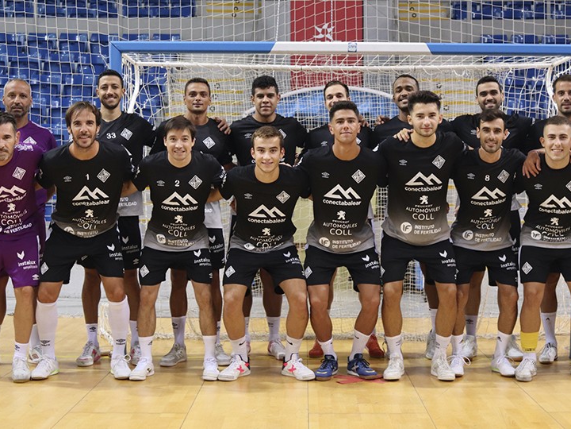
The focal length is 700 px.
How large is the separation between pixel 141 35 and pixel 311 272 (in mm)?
6878

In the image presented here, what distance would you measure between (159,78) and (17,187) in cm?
396

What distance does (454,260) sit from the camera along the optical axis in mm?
4737

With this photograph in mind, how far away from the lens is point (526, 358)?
464 cm

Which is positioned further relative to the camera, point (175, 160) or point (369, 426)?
point (175, 160)

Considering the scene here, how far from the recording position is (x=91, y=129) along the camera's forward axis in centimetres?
466

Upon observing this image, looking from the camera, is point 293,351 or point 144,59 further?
point 144,59

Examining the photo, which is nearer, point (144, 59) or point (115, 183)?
point (115, 183)

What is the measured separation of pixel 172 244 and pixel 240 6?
19.9 feet

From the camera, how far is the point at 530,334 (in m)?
4.64

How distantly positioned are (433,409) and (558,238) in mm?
1586

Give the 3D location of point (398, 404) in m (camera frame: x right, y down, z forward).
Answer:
(0.65, 1.09, 4.02)

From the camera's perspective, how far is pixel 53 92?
10.1 m

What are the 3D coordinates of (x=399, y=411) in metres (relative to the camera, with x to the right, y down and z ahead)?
(0.63, 1.09, 3.89)

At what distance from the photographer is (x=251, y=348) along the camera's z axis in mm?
5823

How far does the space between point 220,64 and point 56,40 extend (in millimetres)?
4858

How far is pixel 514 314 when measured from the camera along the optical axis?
4766 mm

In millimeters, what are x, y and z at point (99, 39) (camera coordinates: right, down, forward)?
(-2712, -2555, 10440)

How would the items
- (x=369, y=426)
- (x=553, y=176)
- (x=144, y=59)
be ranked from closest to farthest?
1. (x=369, y=426)
2. (x=553, y=176)
3. (x=144, y=59)

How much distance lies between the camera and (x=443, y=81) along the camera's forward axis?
739 cm

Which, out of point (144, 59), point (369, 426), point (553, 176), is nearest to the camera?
point (369, 426)

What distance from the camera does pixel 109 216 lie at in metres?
4.86

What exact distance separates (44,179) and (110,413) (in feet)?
5.71
